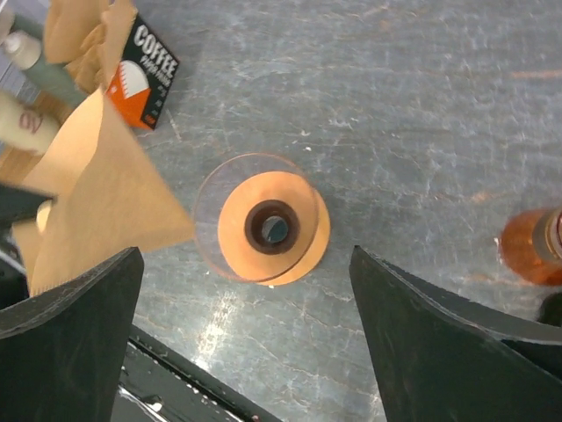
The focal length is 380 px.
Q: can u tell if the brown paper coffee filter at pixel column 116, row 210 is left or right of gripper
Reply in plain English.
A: Left for the brown paper coffee filter at pixel column 116, row 210.
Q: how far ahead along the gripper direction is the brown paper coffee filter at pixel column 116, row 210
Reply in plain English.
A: Estimated 4.5 centimetres.
